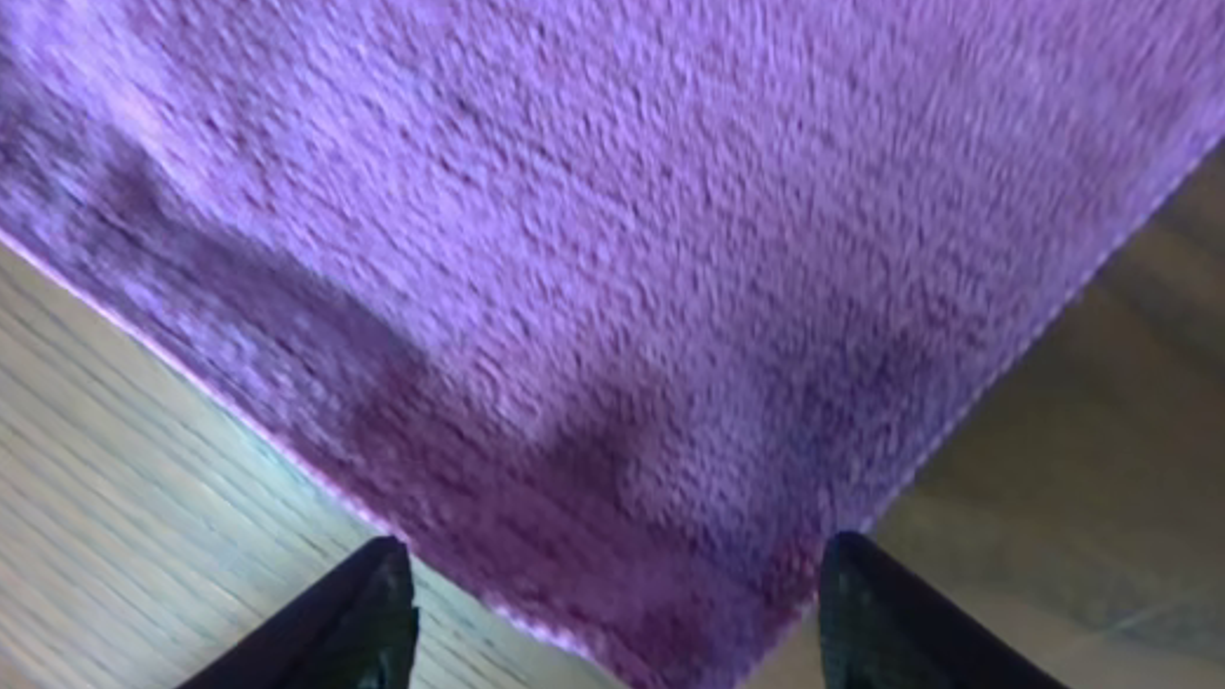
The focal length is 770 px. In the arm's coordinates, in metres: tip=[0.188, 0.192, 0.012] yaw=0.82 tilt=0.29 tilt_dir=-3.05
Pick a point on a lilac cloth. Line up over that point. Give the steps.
Lilac cloth: pixel (600, 191)
Where the gripper would land: (641, 503)
Gap right in the picture ≈ -0.006 m
Gap up in the picture ≈ 0.048 m
Picture right, in the arm's axes = (cos(yaw), sin(yaw)) = (cos(0.82), sin(0.82)) = (0.682, 0.731)
Picture up, in the arm's axes = (-sin(yaw), cos(yaw)) = (-0.731, 0.682)
Move = gap right × picture right + gap up × picture up = -0.006 × (0.682, 0.731) + 0.048 × (-0.731, 0.682) = (-0.039, 0.028) m
New position = tip + move = (0.188, 0.192) + (-0.039, 0.028) = (0.149, 0.220) m
Length of the move = √((-0.039)² + 0.028²) = 0.048 m
Lined up before moving (within 0.02 m)? 0.048 ≥ 0.02, so no
